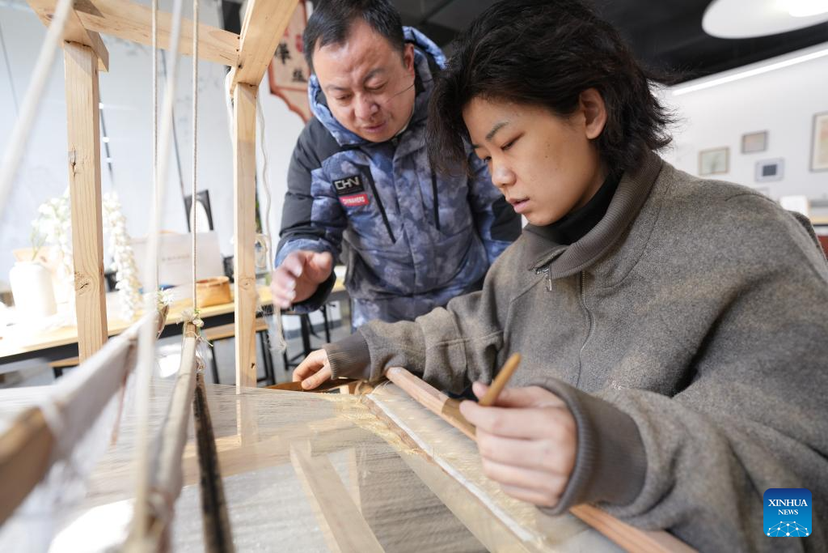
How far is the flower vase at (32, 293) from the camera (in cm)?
192.6
